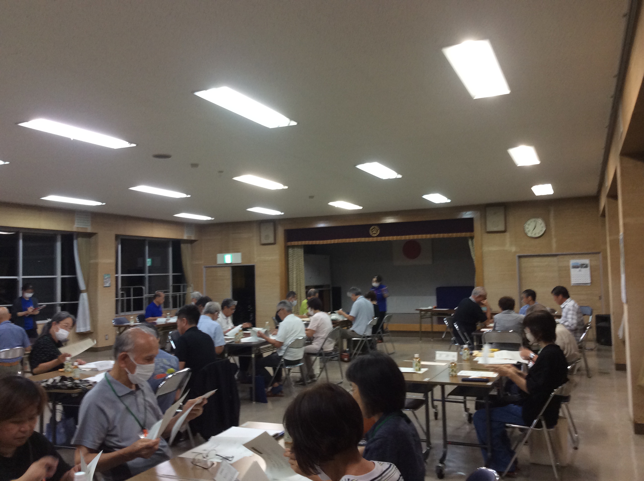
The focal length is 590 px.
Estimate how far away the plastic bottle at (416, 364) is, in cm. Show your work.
Edges: (416, 353), (416, 372)
Real size ≈ 14.9 cm
Size in the image = 372 − 353 = 19 px
Distance from the camera = focal length × real size / size in the image = 590 × 14.9 / 19 = 462.7 cm
